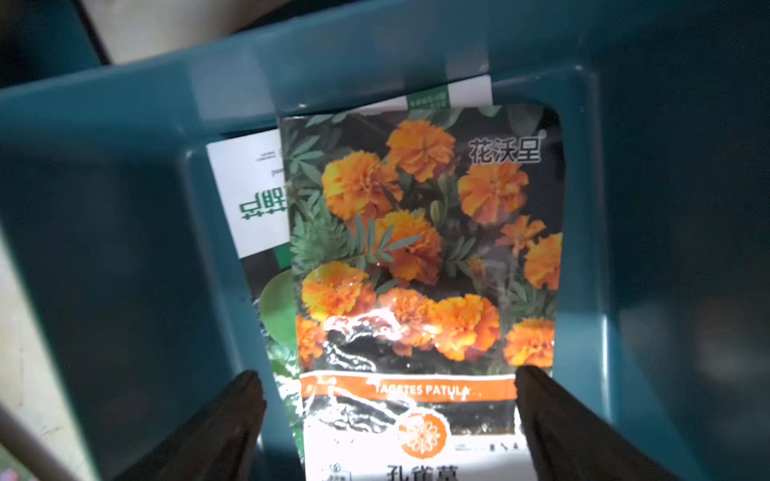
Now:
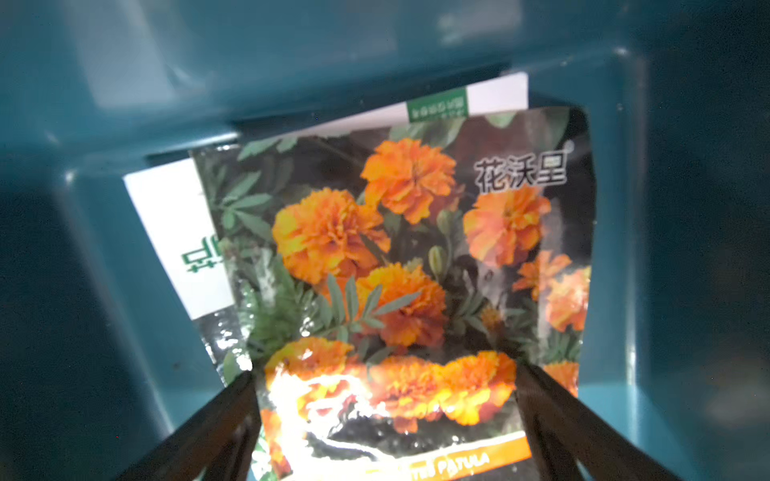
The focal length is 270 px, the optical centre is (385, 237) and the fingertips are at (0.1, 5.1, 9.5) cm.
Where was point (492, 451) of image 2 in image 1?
[472, 386]
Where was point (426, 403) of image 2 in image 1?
[420, 334]
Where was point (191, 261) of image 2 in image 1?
[246, 210]
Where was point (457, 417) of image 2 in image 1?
[446, 351]
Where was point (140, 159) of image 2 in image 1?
[221, 135]
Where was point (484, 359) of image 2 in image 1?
[470, 302]
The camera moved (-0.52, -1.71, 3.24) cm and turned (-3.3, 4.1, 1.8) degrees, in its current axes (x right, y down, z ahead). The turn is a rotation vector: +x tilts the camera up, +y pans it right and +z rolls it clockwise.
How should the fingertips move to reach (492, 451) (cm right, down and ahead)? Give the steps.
Same point in image 1: (472, 386)
Lens distortion: small
With the camera's turn undone = (472, 386) rotated by (3.3, -4.1, -1.8) degrees = (453, 361)
Shift in y = 361 - 451 = -90 px
Pixels from centre = 361 - 237 = 124 px
Depth = (focal length × move down - pixels from centre × move ahead) / shift = (270 × (-1.71) - 124 × 3.24) / (-90) = (-461.7 - 401.76) / (-90) = -863.46 / (-90) = 9.6 cm
Right of the camera ≈ 3.8 cm
Down from the camera ≈ 7.1 cm
Offset = (right, down, depth) - fingertips = (3.8, 7.1, 9.6) - (0.1, 5.1, 9.5) = (3.7, 2.0, 0.1) cm
Between the fingers? no
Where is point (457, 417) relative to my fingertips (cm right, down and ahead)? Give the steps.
Same point in image 1: (446, 351)
Lens distortion: small
With the camera's turn undone = (446, 351) rotated by (3.3, -4.1, -1.8) degrees = (428, 330)
Shift in y = 330 - 417 = -87 px
Pixels from centre = 330 - 237 = 93 px
Depth = (focal length × move down - pixels from centre × move ahead) / shift = (270 × (-1.71) - 93 × 3.24) / (-87) = (-461.7 - 301.32) / (-87) = -763.02 / (-87) = 8.8 cm
Right of the camera ≈ 2.3 cm
Down from the camera ≈ 5.5 cm
Offset = (right, down, depth) - fingertips = (2.3, 5.5, 8.8) - (0.1, 5.1, 9.5) = (2.2, 0.4, -0.7) cm
Between the fingers? maybe
